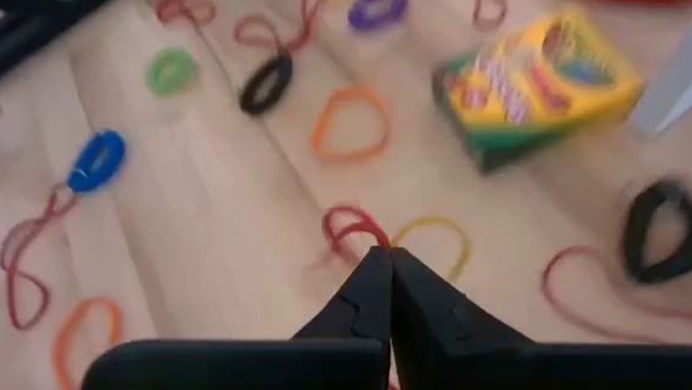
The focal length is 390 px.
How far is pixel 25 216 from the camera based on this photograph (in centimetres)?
34.6

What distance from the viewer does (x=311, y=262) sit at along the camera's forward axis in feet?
0.819

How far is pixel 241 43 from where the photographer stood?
0.357 metres

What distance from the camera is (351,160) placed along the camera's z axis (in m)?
0.272

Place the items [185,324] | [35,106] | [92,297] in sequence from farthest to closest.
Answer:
[35,106]
[92,297]
[185,324]

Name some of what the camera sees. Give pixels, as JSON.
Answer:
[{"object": "red rubber band", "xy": [350, 228]}]

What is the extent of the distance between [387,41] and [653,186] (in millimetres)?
204

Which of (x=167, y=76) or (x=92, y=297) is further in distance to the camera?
(x=167, y=76)

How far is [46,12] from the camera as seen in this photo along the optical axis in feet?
1.437

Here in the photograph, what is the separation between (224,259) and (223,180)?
2.48 inches

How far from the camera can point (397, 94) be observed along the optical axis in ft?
0.929

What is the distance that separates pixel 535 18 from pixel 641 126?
0.111 meters

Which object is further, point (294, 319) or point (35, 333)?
point (35, 333)

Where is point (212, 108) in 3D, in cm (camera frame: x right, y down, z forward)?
(-11.2, -7.3, 33.3)

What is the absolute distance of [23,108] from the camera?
16.39 inches

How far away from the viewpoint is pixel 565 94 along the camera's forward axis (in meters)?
0.216

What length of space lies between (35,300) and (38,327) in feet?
0.076

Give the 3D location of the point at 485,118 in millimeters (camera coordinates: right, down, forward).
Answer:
(81, -45, 224)
